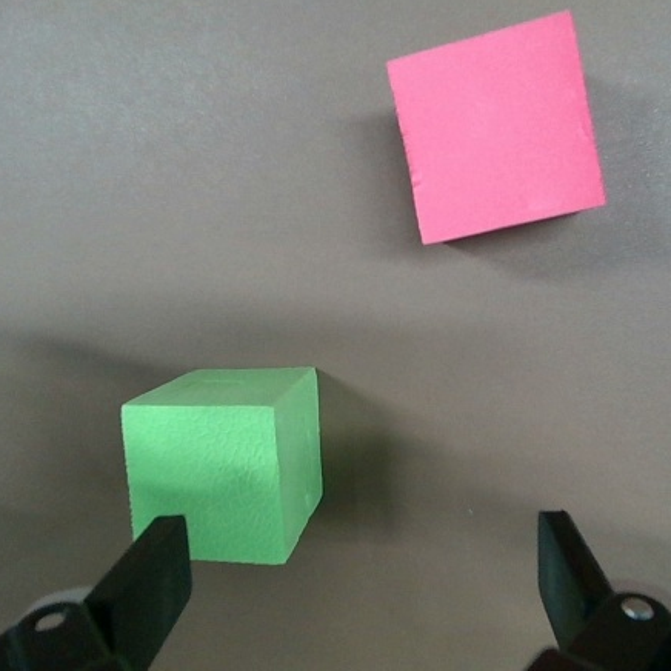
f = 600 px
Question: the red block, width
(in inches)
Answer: 2.3 in

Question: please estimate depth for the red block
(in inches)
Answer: 7.2 in

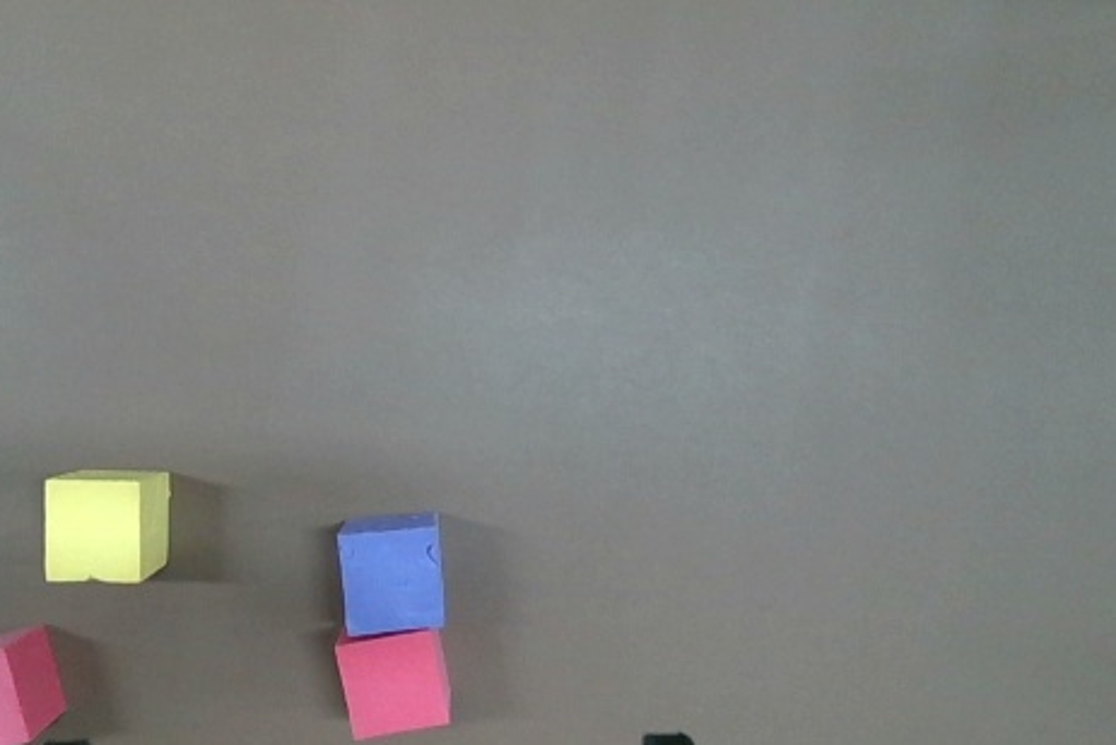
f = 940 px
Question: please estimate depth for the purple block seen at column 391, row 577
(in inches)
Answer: 21.9 in

